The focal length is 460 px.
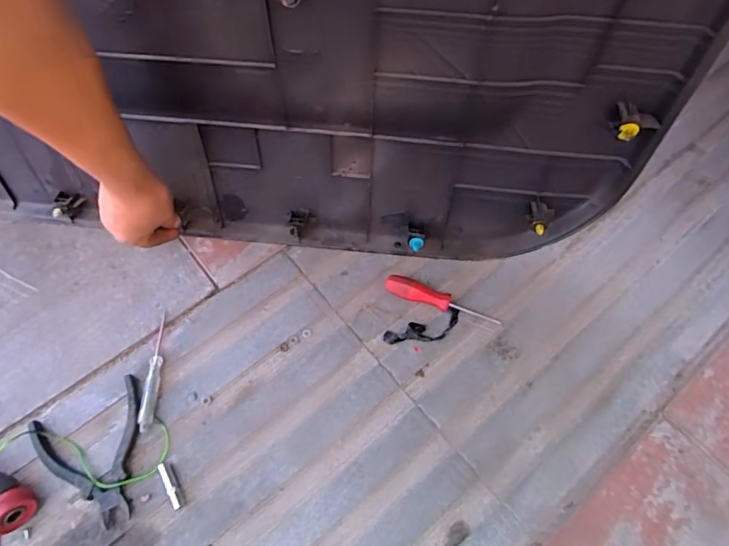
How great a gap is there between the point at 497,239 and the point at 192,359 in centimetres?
40.6

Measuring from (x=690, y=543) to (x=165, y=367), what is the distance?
0.588 metres

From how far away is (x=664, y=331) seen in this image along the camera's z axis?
568 mm

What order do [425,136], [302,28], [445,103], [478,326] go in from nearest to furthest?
[302,28] → [445,103] → [425,136] → [478,326]

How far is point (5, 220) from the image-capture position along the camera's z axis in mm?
646

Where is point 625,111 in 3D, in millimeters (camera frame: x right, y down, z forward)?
(246, -153, 438)

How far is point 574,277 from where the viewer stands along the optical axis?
1.982 feet

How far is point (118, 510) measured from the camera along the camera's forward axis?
0.470m

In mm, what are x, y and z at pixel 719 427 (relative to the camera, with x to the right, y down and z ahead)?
(392, 171, 515)

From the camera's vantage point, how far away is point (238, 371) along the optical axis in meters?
0.547

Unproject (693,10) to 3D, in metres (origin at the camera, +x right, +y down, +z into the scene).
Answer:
(0.257, -0.206, 0.364)

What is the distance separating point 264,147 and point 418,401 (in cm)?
34.5

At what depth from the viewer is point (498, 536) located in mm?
467

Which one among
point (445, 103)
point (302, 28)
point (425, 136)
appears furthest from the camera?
point (425, 136)

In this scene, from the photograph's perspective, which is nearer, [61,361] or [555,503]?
[555,503]

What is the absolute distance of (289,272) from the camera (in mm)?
607

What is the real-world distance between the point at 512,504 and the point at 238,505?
0.285m

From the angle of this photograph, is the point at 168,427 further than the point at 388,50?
Yes

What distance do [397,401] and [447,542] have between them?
14.6 cm

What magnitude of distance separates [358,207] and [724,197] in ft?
1.754

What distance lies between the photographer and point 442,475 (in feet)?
1.620

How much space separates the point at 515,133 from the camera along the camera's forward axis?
48.8 centimetres
